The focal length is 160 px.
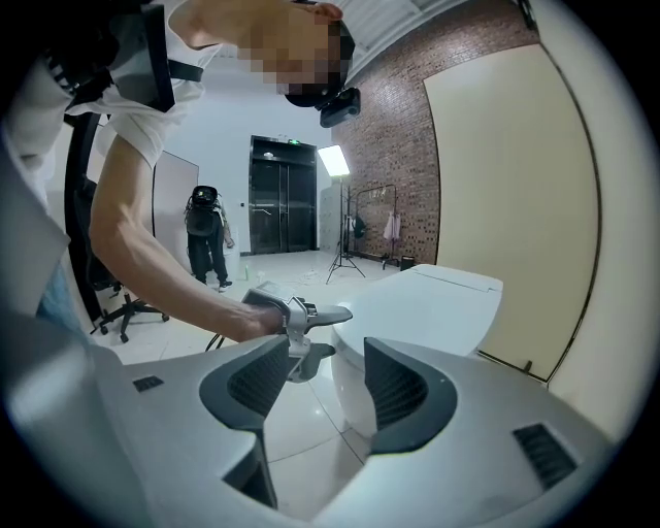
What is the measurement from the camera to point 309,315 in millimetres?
248

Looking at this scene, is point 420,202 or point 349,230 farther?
point 349,230

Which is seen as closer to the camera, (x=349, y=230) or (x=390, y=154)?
(x=390, y=154)

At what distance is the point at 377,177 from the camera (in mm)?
2905

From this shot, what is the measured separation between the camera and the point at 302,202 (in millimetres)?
4298

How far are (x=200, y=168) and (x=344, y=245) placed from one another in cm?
401.6

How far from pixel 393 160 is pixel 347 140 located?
1.801m

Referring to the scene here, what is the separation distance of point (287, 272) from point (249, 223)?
7.193 feet

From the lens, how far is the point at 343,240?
380.2 centimetres

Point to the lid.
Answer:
[434,298]

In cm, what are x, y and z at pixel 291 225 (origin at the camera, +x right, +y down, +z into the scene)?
(-94.2, -100.5, 427.6)

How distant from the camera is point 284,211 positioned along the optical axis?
13.454 ft

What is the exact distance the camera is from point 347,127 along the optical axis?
11.245ft

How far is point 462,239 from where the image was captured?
692 mm

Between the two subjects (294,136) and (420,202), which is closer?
(420,202)

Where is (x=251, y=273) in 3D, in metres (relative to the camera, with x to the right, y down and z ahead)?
(-1.141, 0.198, 2.283)

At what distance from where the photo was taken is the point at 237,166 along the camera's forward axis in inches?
125.98

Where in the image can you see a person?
[205,232]

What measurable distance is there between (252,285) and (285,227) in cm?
269.3
